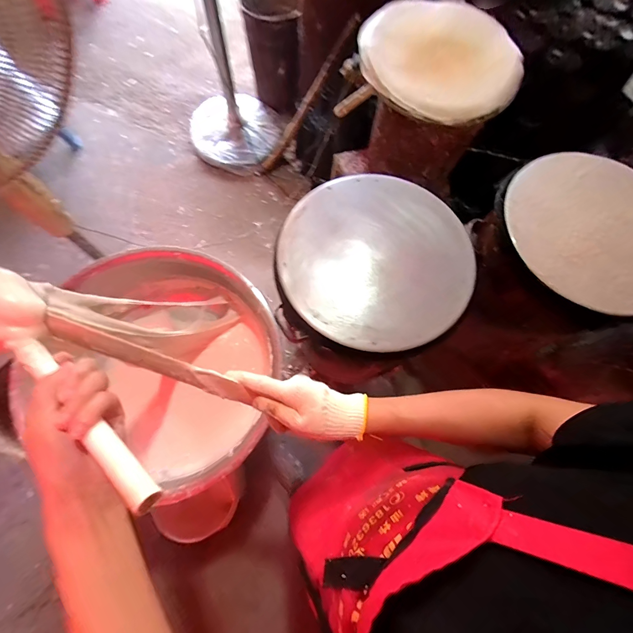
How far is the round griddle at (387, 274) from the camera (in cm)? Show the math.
Edge pixels: (273, 265), (475, 265)
Actual size ≈ 39.1 cm
Size in the image = 475 - 273 = 202 px
Focal length ≈ 330 px
Distance = focal length * actual size / size in the image = 330 * 39.1 / 202 = 63.9 cm
